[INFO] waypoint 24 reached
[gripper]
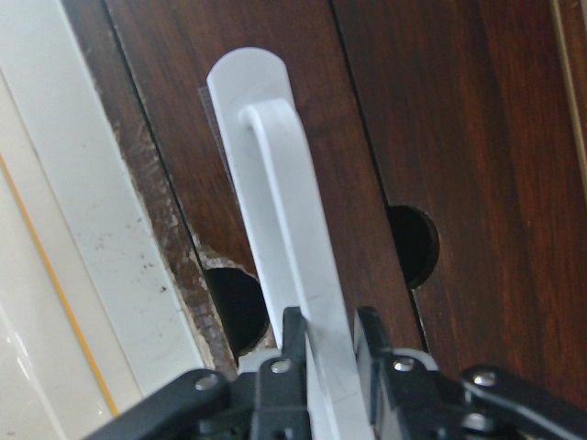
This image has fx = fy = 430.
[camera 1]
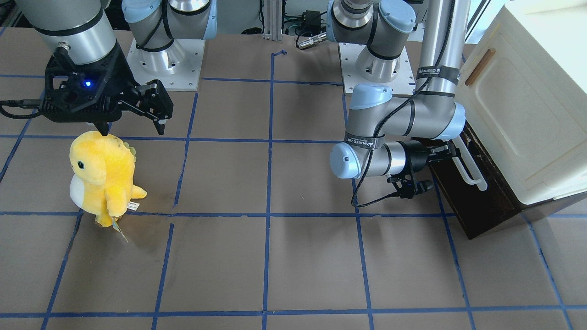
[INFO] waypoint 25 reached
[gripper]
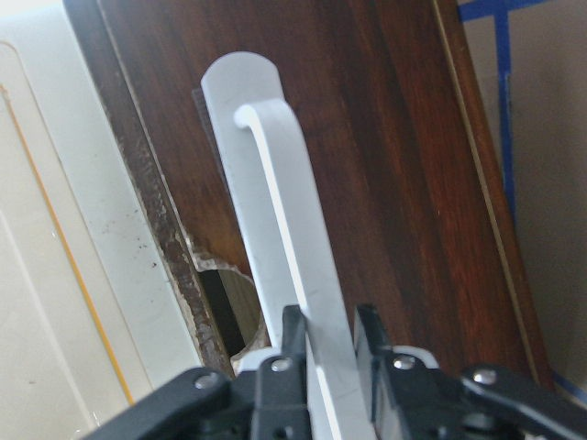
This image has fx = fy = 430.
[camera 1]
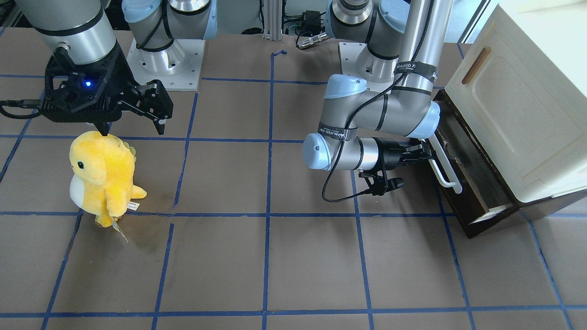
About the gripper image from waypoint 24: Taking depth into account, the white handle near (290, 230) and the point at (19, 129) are 108 millimetres apart.
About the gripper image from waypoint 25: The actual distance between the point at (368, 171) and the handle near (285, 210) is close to 121 millimetres.
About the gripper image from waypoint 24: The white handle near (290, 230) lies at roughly 134 millimetres from the camera.
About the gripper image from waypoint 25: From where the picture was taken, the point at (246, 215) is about 159 millimetres away.
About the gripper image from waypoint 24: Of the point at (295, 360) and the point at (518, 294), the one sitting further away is the point at (518, 294).
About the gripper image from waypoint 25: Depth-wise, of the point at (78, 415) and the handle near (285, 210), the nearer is the handle near (285, 210).
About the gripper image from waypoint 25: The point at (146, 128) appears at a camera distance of 216 millimetres.
